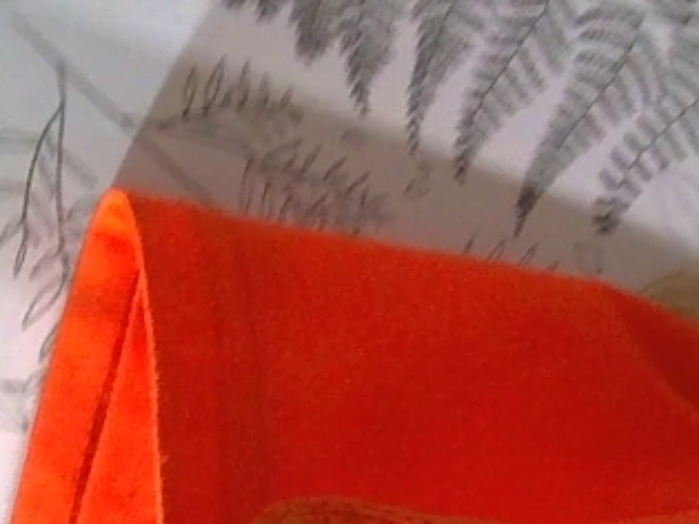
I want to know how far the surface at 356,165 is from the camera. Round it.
Looks like 0.17 meters.
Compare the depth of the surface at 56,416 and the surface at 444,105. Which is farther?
It would be the surface at 444,105.
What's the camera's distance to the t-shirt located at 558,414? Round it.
Maybe 0.17 meters.
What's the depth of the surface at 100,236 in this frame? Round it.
Roughly 0.15 meters from the viewpoint.
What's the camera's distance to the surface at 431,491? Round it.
I'd say 0.15 meters.
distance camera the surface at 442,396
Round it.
Roughly 0.15 meters from the viewpoint.
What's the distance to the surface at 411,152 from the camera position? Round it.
Maybe 0.17 meters.
